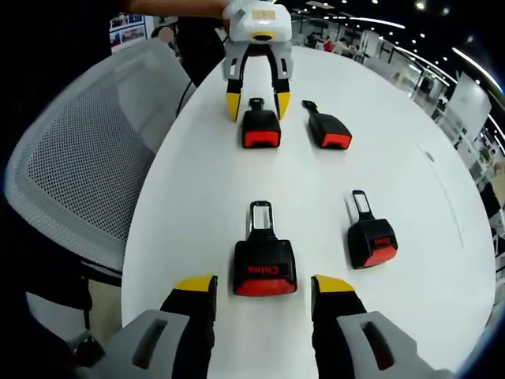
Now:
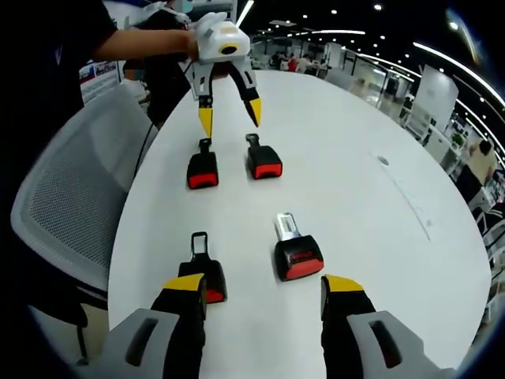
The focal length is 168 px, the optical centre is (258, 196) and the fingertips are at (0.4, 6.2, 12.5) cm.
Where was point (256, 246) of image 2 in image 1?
[327, 225]
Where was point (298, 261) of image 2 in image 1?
[378, 247]
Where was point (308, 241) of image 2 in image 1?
[384, 225]
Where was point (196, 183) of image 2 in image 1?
[253, 141]
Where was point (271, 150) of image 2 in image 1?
[336, 120]
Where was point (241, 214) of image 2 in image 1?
[309, 185]
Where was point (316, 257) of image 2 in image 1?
[393, 244]
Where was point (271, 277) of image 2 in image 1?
[342, 263]
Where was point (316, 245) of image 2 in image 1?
[392, 232]
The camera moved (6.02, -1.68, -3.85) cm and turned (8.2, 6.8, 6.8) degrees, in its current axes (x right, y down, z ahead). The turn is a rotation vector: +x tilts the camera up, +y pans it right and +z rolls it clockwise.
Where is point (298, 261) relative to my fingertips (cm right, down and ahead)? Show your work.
Match in image 1: (378, 247)
Lens distortion: too large to triangulate
Depth: about 16.5 cm
Right of the camera: about 4.3 cm
Down from the camera: about 6.9 cm
From the fingertips = (right, down, depth) - fingertips = (4.3, 6.9, 16.5) - (0.4, 6.2, 12.5) = (3.9, 0.7, 4.0) cm
Would closing now pinch that exact spot? no
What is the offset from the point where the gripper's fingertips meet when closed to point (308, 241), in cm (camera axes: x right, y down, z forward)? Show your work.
Match in image 1: (384, 225)
Lens distortion: too large to triangulate
Depth: about 18.2 cm
Right of the camera: about 5.8 cm
Down from the camera: about 5.2 cm
From the fingertips = (right, down, depth) - fingertips = (5.8, 5.2, 18.2) - (0.4, 6.2, 12.5) = (5.4, -1.0, 5.7) cm
Would closing now pinch that exact spot? no
